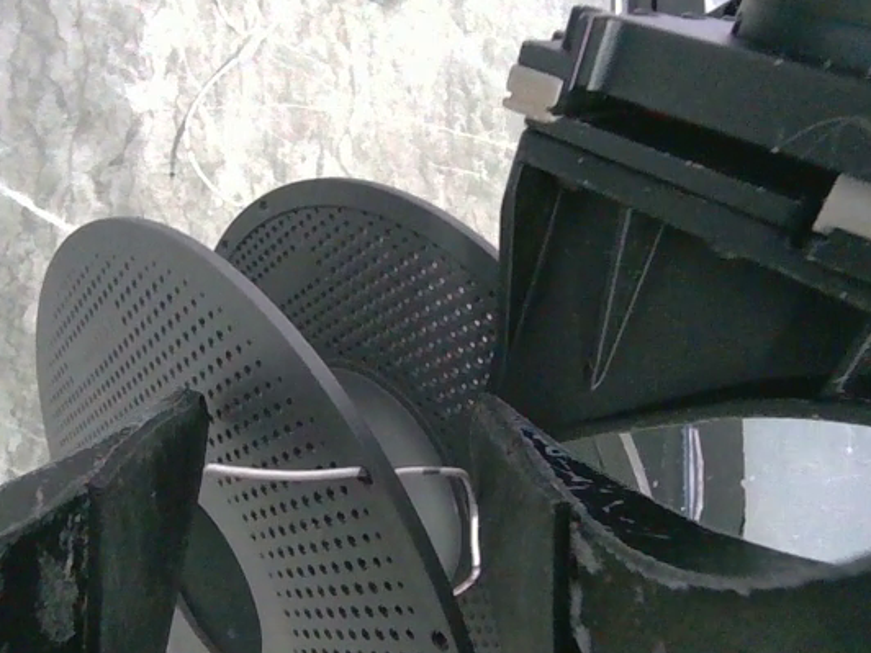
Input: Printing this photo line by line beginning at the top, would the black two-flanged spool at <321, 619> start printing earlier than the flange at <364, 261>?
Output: no
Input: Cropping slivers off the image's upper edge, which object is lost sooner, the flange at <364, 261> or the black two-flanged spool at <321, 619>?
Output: the flange
